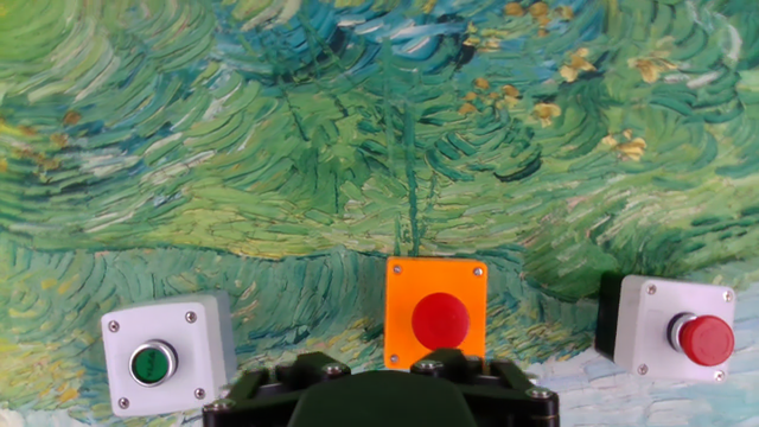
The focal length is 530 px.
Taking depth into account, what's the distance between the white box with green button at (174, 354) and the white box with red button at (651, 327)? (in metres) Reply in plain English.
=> Straight-line distance, the white box with green button at (174, 354) to the white box with red button at (651, 327): 0.337m.
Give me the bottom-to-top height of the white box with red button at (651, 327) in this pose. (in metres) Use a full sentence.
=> The white box with red button at (651, 327) rises 0.096m from the table.
